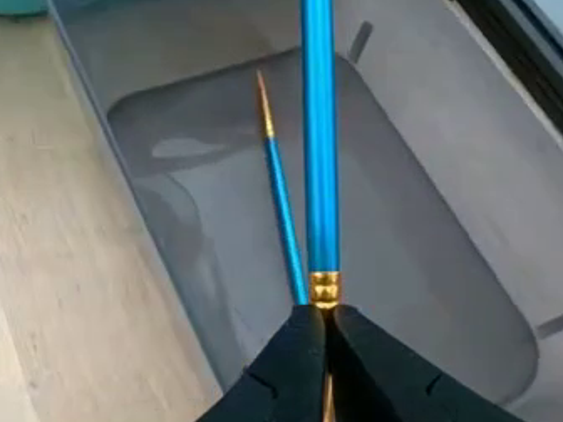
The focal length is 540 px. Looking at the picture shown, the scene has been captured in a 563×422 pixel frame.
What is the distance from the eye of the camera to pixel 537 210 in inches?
7.55

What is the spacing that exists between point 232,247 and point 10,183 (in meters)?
0.086

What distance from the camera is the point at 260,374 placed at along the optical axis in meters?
0.072

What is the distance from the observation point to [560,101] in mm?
257

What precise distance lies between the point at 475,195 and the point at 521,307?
0.153ft

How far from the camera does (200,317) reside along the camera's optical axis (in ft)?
0.612

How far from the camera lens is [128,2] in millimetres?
239

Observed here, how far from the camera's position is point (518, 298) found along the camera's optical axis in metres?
0.206

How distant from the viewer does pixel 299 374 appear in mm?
72

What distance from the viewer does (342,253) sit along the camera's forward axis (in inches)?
8.17

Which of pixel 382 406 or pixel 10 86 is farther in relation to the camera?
pixel 10 86

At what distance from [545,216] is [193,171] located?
0.131 metres

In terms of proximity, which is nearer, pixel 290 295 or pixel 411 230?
pixel 290 295

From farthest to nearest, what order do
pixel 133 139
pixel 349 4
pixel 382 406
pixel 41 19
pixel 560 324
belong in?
pixel 349 4, pixel 41 19, pixel 133 139, pixel 560 324, pixel 382 406

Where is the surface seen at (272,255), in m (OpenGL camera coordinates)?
(-0.004, -0.017, -0.202)

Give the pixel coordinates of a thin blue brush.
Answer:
[314, 82]

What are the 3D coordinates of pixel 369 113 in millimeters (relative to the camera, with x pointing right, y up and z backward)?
(39, 43, -242)

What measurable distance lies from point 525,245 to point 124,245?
0.147 meters
